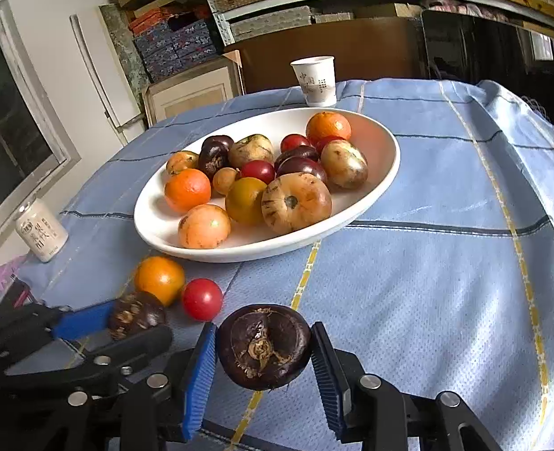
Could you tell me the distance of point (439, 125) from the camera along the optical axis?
1.016 ft

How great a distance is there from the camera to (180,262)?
0.223 metres

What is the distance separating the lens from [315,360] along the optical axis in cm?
10.0

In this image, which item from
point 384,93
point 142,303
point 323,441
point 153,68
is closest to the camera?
point 323,441

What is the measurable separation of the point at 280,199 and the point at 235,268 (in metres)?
0.063

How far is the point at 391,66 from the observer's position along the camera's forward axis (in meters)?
1.005

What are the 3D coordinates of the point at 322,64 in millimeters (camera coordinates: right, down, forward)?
(75, -263, 390)

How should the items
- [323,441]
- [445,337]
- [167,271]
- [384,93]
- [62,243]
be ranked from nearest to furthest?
[323,441] < [445,337] < [167,271] < [62,243] < [384,93]

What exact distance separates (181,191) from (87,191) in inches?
14.07

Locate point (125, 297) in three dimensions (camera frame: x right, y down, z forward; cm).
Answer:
(-9.5, 4.3, 15.0)

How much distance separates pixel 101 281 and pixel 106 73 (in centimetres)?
156.5

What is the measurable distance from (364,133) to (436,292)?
18.4cm

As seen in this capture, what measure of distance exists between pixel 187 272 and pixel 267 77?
1.266m

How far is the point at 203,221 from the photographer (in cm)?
19.3

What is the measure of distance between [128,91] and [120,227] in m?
1.512

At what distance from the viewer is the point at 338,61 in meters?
1.076

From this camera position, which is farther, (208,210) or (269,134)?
(269,134)

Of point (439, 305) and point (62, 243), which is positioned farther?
point (62, 243)

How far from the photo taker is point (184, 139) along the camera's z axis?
49.5 cm

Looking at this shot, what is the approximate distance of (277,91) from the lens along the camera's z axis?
57.8 cm

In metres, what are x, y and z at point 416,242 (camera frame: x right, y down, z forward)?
(0.100, 0.010, 0.180)

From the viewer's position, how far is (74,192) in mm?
1146

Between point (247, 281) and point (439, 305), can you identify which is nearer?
point (439, 305)
